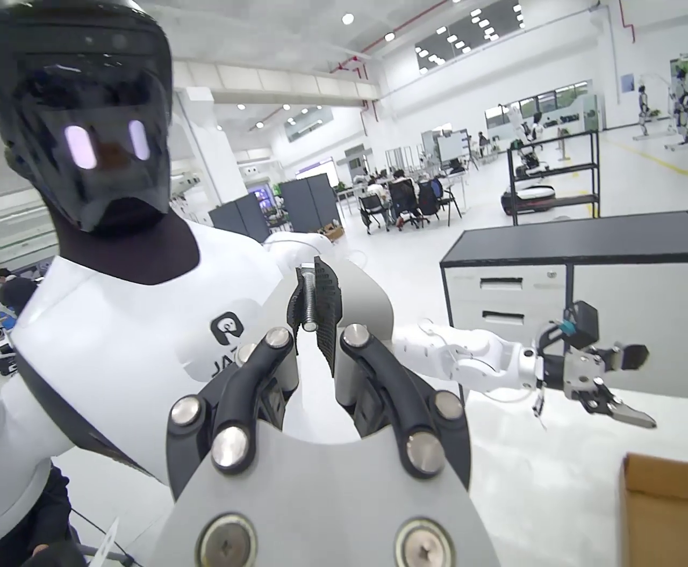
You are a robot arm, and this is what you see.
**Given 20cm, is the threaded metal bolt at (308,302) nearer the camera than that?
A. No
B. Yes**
B.

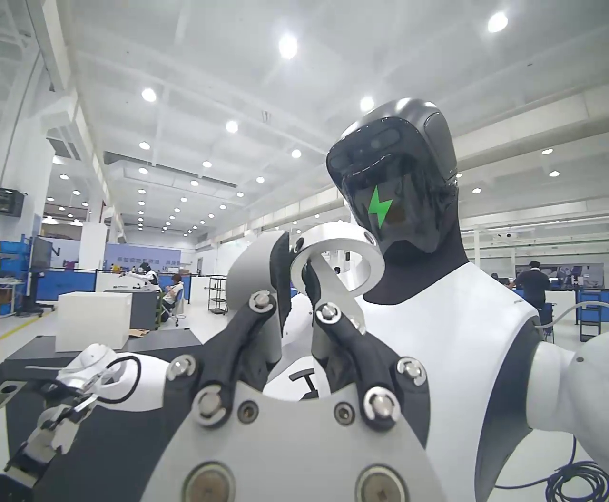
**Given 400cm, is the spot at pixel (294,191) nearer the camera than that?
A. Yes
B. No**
B.

